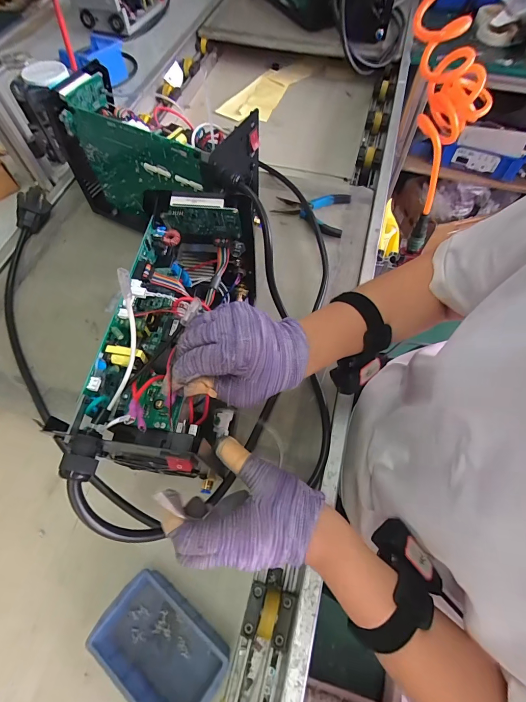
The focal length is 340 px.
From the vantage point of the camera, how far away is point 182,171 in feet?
1.512

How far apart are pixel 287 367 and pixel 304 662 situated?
308 mm

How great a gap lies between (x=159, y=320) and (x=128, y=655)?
401mm

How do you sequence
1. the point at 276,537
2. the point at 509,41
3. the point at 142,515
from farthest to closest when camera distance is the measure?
the point at 509,41 → the point at 142,515 → the point at 276,537

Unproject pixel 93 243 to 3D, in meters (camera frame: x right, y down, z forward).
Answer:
(-0.301, -0.191, 0.597)

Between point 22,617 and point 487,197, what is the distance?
165.6cm

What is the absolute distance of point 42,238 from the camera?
611 mm

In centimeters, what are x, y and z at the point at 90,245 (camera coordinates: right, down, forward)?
(-30.5, -18.6, 59.7)

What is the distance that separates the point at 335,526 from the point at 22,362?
0.490m

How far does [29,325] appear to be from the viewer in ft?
1.753

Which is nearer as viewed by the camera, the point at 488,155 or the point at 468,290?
the point at 468,290

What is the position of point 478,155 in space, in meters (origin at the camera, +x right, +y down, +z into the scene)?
(0.711, -0.644, 1.111)

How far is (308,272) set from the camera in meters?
0.571

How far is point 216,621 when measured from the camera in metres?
0.429

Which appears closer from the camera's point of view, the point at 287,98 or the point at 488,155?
the point at 287,98

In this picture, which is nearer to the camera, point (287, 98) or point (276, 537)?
point (276, 537)

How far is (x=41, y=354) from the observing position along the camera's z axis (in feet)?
1.680

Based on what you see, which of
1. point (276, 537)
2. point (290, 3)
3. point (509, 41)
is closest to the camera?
point (276, 537)

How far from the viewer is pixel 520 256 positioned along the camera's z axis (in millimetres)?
266

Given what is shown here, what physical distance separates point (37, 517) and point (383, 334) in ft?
1.737

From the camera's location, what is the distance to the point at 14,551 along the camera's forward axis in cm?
46.2

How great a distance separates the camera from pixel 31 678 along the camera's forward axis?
0.400 metres

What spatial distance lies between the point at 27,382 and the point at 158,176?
35.6 centimetres
